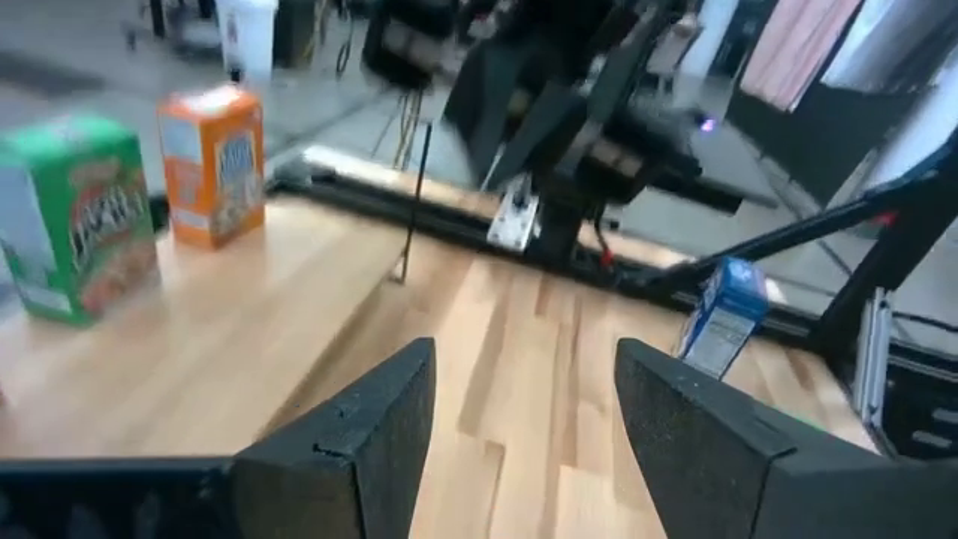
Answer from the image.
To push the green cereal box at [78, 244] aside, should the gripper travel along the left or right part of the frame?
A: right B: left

B

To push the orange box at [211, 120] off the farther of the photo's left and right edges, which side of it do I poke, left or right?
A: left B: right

A

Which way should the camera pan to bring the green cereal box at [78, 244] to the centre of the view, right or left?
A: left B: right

A

